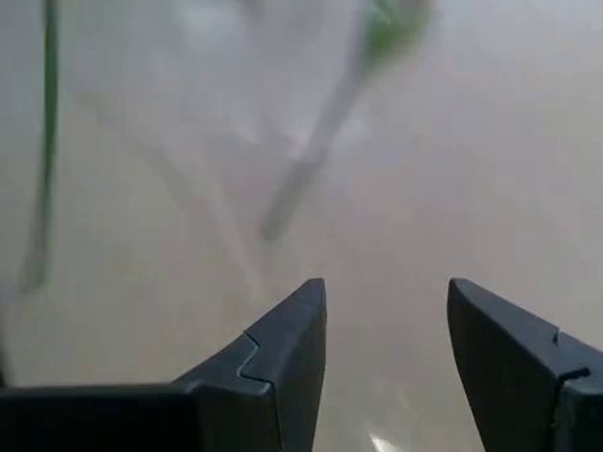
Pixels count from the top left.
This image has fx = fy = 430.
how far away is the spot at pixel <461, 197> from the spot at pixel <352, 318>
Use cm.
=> I get 14.4 cm.
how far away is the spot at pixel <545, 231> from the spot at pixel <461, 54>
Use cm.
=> I get 19.0 cm.
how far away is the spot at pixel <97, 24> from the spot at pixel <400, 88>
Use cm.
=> I get 30.2 cm.
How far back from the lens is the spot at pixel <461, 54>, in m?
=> About 0.399 m from the camera.
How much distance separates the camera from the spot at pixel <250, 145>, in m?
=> The spot at pixel <250, 145> sits about 0.394 m away.
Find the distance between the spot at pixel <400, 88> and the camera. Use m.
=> It's 0.396 m away.
